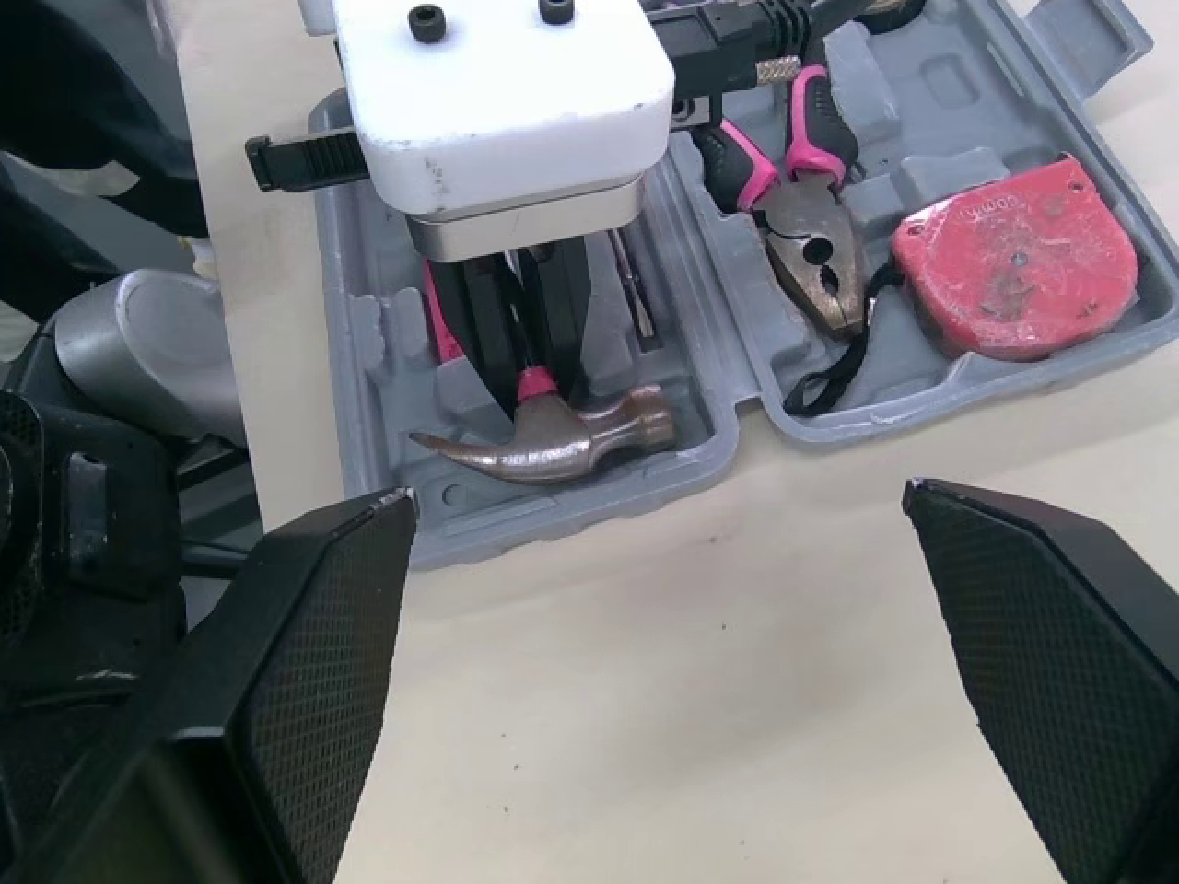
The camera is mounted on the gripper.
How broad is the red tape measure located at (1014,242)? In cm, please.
6.0 centimetres.
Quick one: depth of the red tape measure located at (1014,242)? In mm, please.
212 millimetres.
